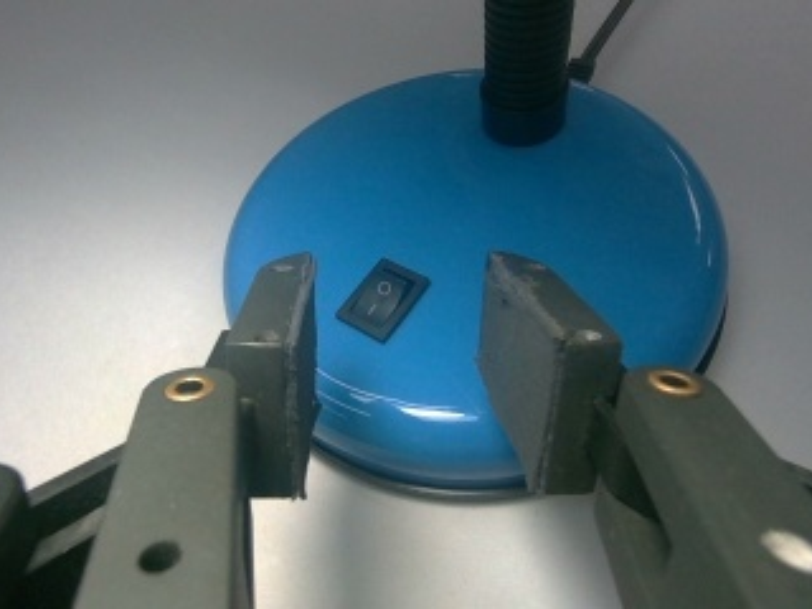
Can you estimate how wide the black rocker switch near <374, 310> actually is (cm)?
1.9 centimeters.
